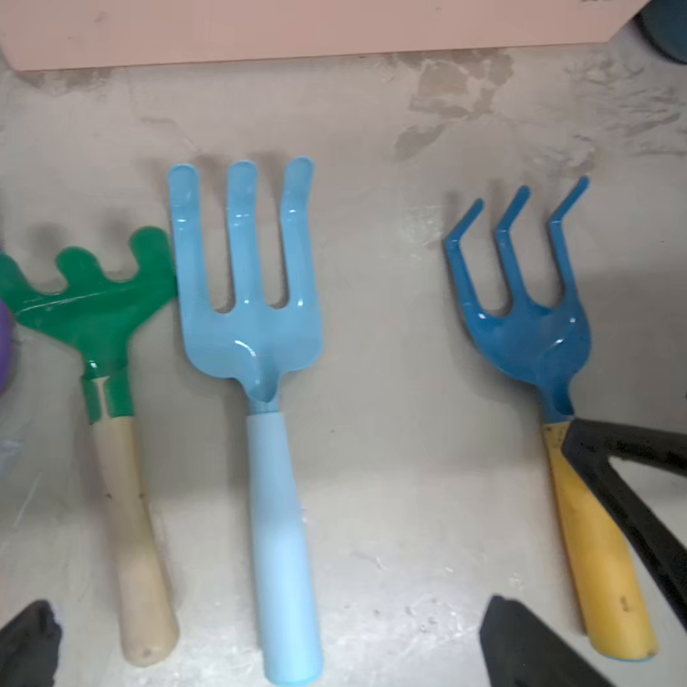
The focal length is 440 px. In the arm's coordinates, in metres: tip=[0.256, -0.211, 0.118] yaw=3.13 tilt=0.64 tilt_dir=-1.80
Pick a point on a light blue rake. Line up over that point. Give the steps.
Light blue rake: pixel (245, 323)
Spot straight below the gripper: (243, 535)
Gap right in the image: about 0.000 m
Gap up in the image: about 0.089 m
Image right, in the arm's axes = (cos(yaw), sin(yaw)) = (cos(3.13), sin(3.13)) = (-1.000, 0.012)
Image up, in the arm's axes = (-sin(yaw), cos(yaw)) = (-0.012, -1.000)
Move = gap right * image right + gap up * image up = 0.000 * (-1.000, 0.012) + 0.089 * (-0.012, -1.000) = (-0.001, -0.089) m
New position = tip + move = (0.256, -0.211) + (-0.001, -0.089) = (0.255, -0.300) m
Length of the move = sqrt((-0.001)^2 + (-0.089)^2) = 0.089 m
Lined up already (within 0.02 m)? 0.089 >= 0.02, so no
